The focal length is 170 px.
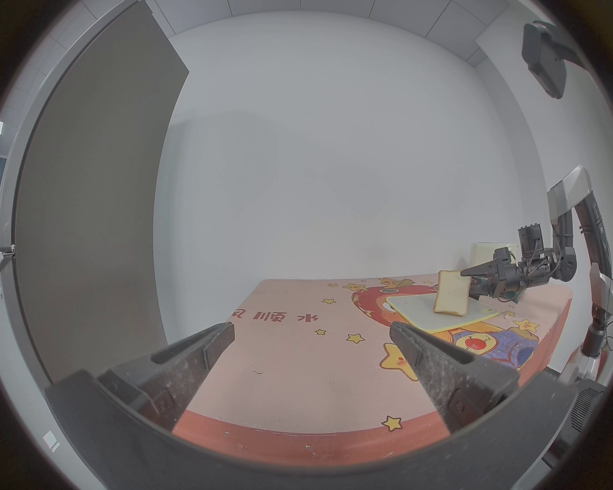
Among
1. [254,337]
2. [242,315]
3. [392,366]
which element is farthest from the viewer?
[242,315]

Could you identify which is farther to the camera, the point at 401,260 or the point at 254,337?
the point at 401,260

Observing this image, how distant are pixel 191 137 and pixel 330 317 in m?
0.971

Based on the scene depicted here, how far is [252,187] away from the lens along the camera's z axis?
652 millimetres

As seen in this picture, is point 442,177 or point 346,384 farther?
point 442,177

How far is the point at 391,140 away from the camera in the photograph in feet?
2.194

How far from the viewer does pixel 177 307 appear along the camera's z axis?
64.7 cm

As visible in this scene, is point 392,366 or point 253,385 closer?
point 253,385

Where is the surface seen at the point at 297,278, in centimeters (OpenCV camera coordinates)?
(-3.5, 14.0, 67.0)

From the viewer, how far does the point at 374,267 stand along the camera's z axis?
2.230 feet

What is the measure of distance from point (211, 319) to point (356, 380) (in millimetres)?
714

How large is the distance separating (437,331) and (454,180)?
2.956ft

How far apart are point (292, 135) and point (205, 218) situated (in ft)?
1.724

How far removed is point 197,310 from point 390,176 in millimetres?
1075

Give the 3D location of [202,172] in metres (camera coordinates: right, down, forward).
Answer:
(-0.464, -0.326, 0.639)

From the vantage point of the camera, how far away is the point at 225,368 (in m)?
0.174

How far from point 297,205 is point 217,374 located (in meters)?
0.600

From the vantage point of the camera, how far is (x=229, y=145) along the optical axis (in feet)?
2.106

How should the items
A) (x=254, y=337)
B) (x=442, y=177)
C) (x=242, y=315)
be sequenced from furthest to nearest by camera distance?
(x=442, y=177) → (x=242, y=315) → (x=254, y=337)

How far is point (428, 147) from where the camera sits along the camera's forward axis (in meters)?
0.676

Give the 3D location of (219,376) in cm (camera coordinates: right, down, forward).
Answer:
(-10.8, 16.4, 15.9)

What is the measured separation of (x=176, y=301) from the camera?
2.120ft

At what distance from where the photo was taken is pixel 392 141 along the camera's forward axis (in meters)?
0.669
